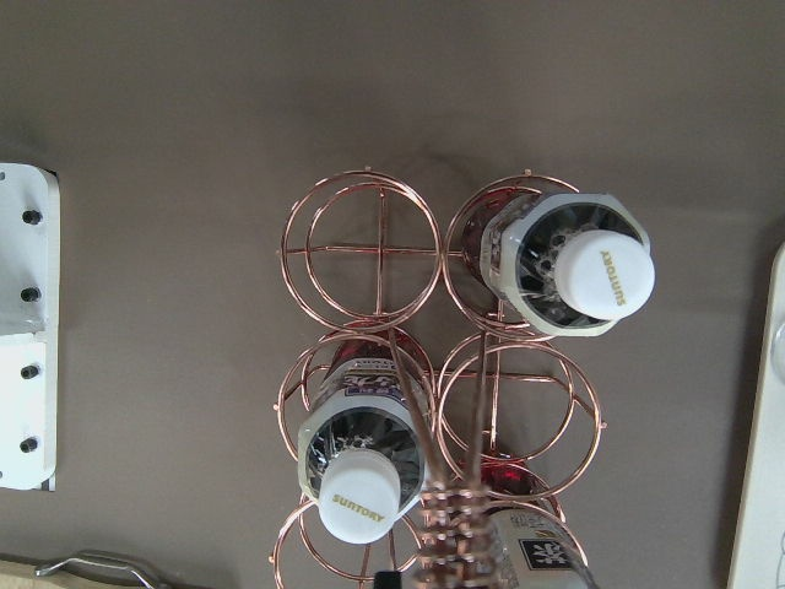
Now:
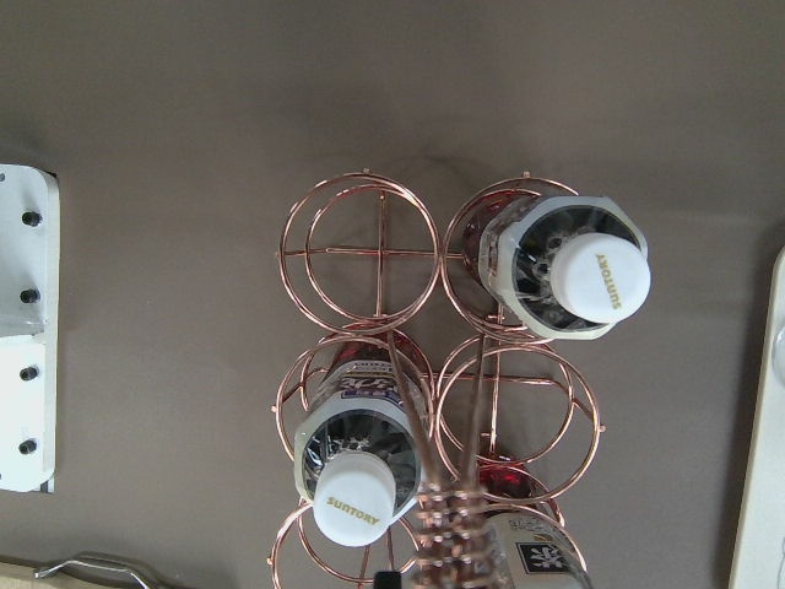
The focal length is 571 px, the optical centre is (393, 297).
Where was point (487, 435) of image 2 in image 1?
[487, 432]
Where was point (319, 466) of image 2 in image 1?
[323, 464]
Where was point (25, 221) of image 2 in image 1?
[25, 220]
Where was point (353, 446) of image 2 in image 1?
[357, 443]
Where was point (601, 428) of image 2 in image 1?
[602, 425]
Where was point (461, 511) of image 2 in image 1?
[465, 509]
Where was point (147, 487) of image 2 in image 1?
[148, 485]
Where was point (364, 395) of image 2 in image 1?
[368, 393]
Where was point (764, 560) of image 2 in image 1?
[764, 556]
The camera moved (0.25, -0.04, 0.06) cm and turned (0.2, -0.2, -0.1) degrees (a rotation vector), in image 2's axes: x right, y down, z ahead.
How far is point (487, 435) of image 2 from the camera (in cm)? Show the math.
Same point in image 1: (487, 432)
Lens distortion: small
Corrected for the turn = (487, 432) rotated by (-0.2, 0.2, 0.1) degrees = (489, 434)
Disparity in x = 489 − 487 = 2 px, too small to triangulate
Depth ≈ 41.8 cm
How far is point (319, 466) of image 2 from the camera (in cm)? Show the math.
Same point in image 1: (323, 464)
Lens distortion: small
Corrected for the turn = (323, 464) rotated by (-0.2, 0.2, 0.1) degrees = (325, 466)
Disparity in x = 325 − 319 = 6 px, too small to triangulate
Depth ≈ 23.5 cm
